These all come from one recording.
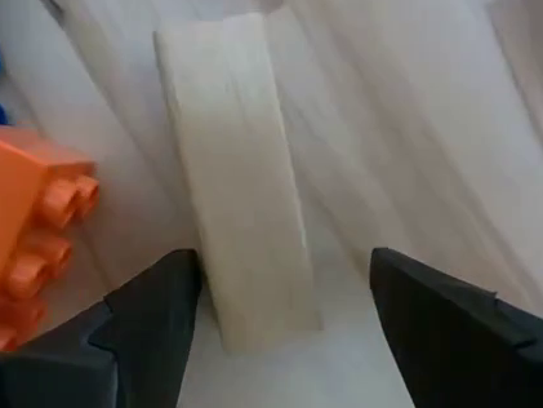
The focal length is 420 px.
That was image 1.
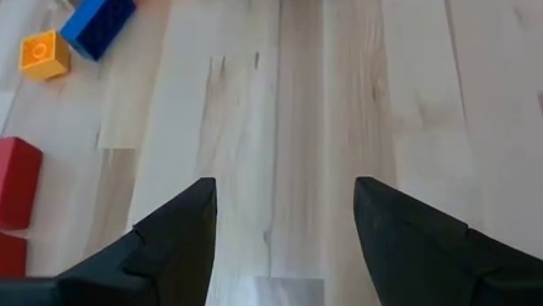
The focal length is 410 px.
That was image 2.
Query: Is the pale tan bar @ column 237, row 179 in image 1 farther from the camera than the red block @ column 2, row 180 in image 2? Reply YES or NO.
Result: NO
